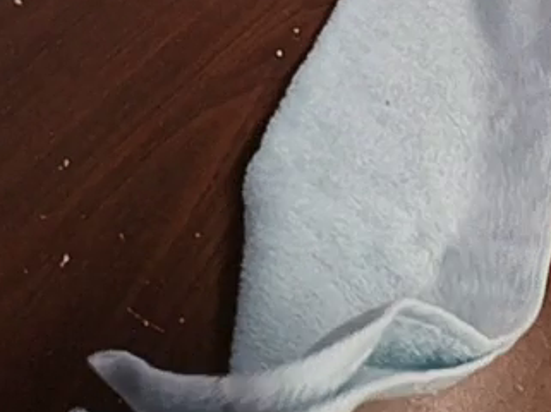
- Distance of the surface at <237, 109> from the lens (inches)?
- Maybe 11.4 inches.
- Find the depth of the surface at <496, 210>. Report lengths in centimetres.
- Looks like 28.7 centimetres.
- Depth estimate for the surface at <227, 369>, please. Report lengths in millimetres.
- About 235 millimetres from the camera.
